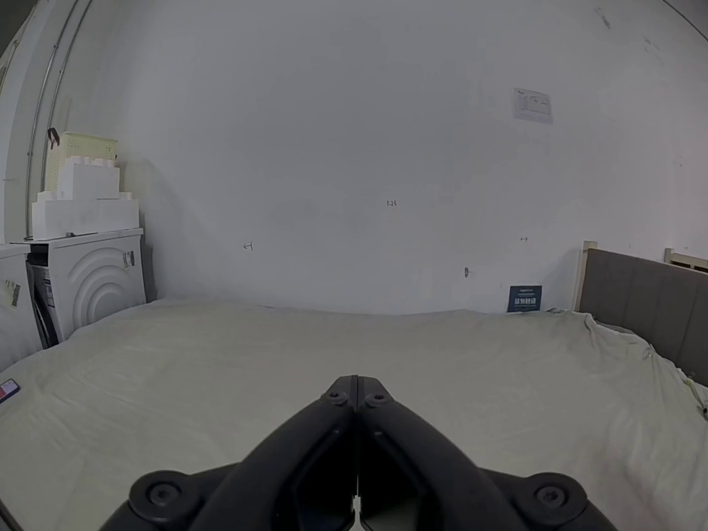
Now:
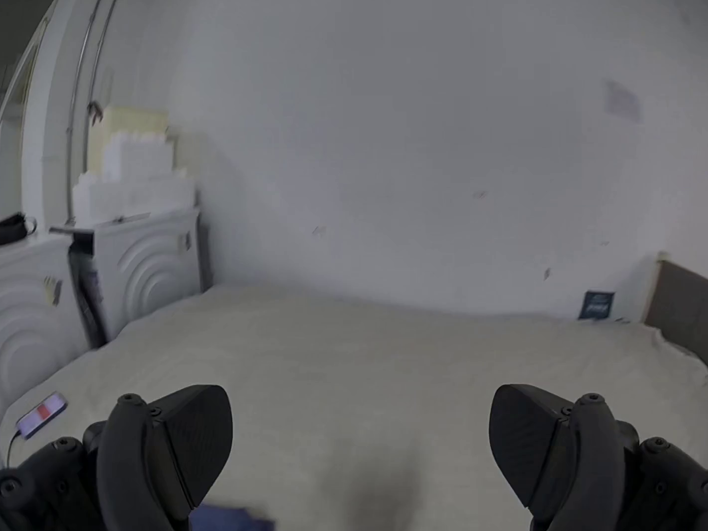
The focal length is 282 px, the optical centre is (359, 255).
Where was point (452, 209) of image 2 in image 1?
[366, 218]
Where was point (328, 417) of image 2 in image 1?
[235, 395]
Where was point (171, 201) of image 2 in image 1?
[118, 221]
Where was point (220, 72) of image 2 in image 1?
[165, 102]
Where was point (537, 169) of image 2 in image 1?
[446, 174]
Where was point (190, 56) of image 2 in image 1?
[140, 86]
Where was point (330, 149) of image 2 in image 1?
[257, 169]
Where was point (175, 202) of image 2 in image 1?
[121, 222]
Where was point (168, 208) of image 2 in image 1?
[115, 226]
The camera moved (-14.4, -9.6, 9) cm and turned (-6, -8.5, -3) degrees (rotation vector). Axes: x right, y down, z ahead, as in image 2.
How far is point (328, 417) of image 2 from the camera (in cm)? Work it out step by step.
Same point in image 1: (235, 395)
Lens distortion: too large to triangulate
Depth by eye ≈ 52.6 cm
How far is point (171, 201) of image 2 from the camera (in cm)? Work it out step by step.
Same point in image 1: (118, 221)
Lens distortion: too large to triangulate
Depth by eye ≈ 107.1 cm
